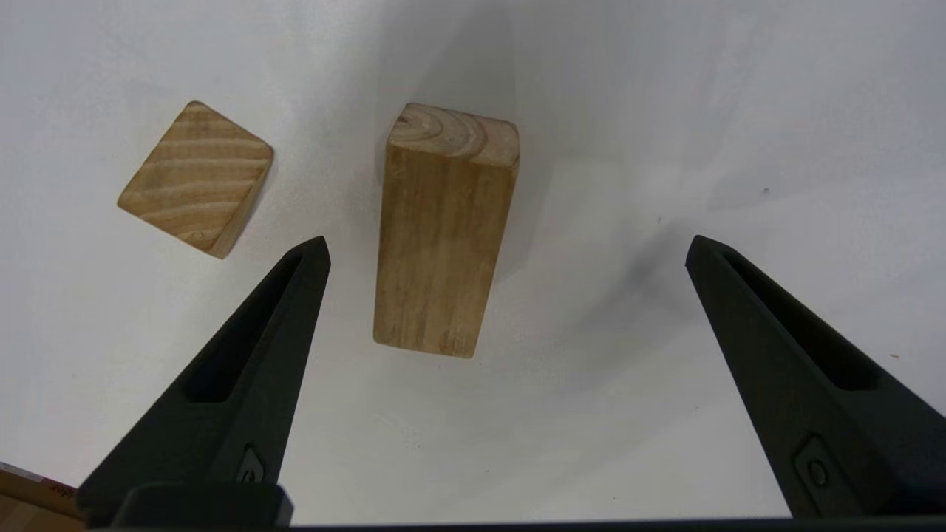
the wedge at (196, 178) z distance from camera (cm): 12.8
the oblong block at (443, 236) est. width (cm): 2.9
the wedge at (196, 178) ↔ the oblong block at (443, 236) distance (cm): 7.2
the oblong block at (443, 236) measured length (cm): 6.5
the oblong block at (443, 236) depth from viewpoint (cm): 11.3
